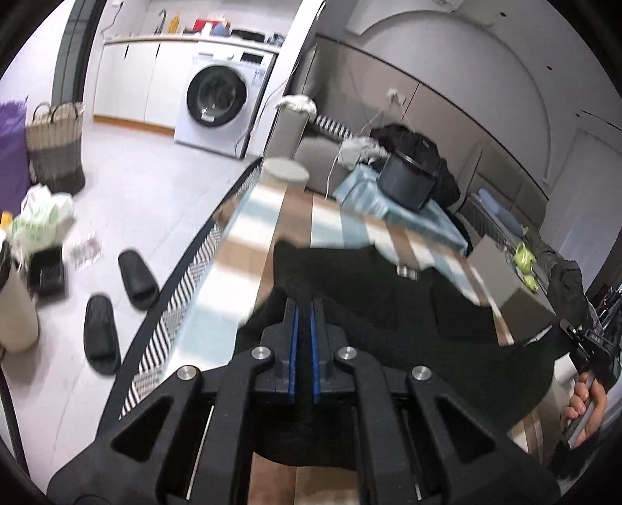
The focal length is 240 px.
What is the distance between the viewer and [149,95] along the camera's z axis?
6.312ft

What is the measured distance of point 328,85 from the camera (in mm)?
2159

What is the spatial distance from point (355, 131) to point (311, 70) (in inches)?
32.84

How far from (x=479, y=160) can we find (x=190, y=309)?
298.2 cm

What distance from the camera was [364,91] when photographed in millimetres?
2149

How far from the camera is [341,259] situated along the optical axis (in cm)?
43.1

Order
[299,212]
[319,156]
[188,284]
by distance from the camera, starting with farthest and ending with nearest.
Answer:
1. [319,156]
2. [188,284]
3. [299,212]

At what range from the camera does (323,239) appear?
475mm

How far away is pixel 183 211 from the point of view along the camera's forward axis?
139.5 centimetres

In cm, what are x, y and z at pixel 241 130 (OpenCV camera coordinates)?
(-60.8, -112.6, 212.5)

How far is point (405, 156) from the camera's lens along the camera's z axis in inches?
42.63

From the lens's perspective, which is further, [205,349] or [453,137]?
[453,137]

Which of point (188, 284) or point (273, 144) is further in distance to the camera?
point (273, 144)

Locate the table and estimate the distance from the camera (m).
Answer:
[249, 249], 0.389 m

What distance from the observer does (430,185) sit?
107.1 cm

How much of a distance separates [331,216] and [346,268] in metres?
0.185

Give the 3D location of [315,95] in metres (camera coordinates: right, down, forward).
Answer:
(0.131, -1.539, 2.143)

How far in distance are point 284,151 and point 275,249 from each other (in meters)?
1.601
